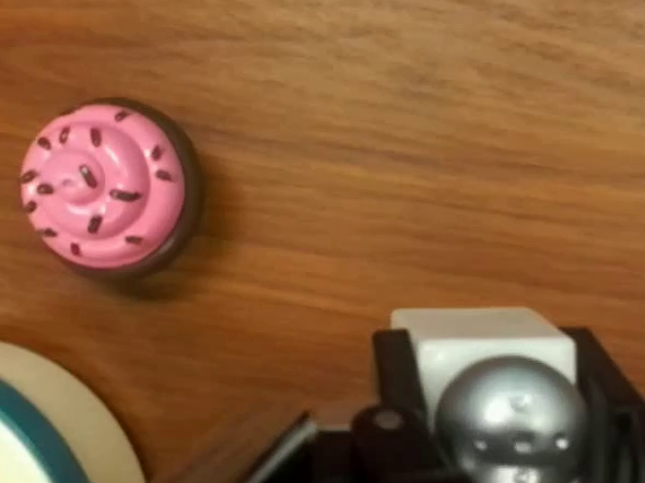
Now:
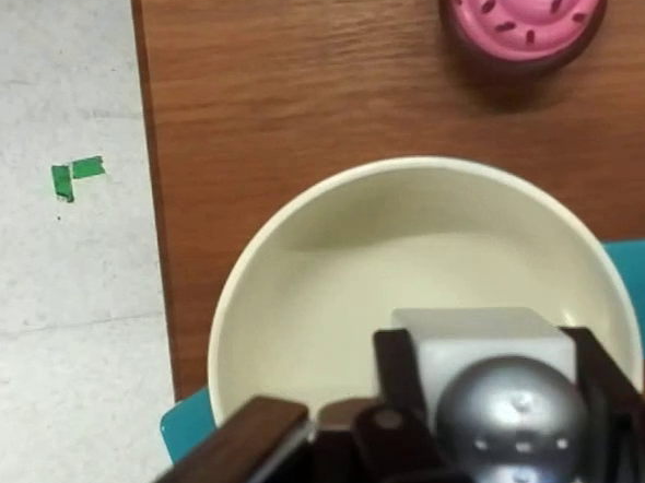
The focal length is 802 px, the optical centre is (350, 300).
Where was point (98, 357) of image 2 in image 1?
hidden
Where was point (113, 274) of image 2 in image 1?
hidden
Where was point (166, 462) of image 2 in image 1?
hidden
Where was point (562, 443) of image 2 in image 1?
on the gripper
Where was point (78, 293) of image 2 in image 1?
out of view
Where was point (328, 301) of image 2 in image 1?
out of view
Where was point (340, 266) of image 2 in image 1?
out of view
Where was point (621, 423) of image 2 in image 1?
on the gripper
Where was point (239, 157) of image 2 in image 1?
out of view
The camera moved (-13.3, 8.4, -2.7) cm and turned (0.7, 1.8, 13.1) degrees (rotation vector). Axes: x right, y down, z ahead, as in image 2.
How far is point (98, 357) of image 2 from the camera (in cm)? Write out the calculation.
Match in image 1: hidden, so can't triangulate
Depth by eye ≈ 105.9 cm
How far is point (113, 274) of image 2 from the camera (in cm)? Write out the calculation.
Match in image 1: hidden, so can't triangulate
Depth by eye ≈ 104.6 cm
